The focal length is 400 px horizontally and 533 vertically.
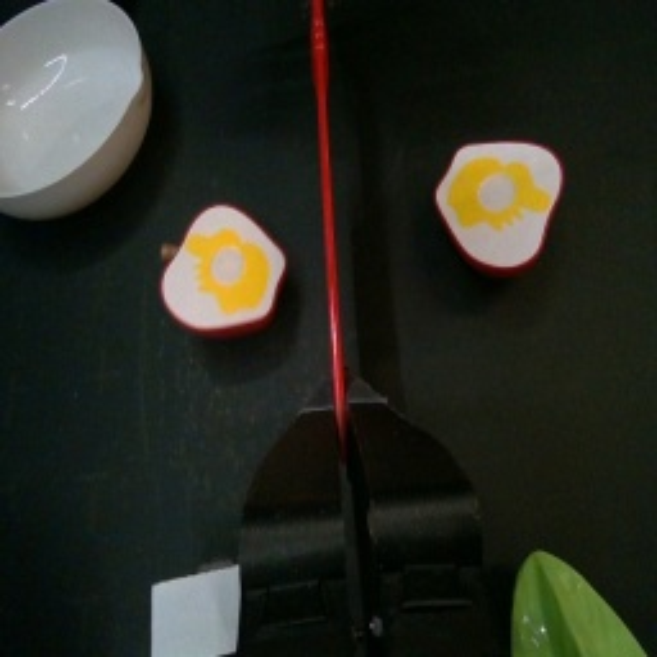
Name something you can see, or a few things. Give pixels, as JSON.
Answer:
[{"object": "thin red blade", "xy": [329, 232]}]

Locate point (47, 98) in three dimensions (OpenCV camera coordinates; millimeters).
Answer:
(-211, -131, 298)

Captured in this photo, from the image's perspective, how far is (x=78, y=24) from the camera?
0.294 metres

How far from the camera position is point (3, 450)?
21.8cm

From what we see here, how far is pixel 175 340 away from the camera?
22.3 centimetres

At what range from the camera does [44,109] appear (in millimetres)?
295

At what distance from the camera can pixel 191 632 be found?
6.10 inches

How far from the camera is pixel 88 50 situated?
0.985ft

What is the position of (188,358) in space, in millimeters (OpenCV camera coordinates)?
(-77, 11, 219)

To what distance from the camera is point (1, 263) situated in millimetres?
254

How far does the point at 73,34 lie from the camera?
296mm
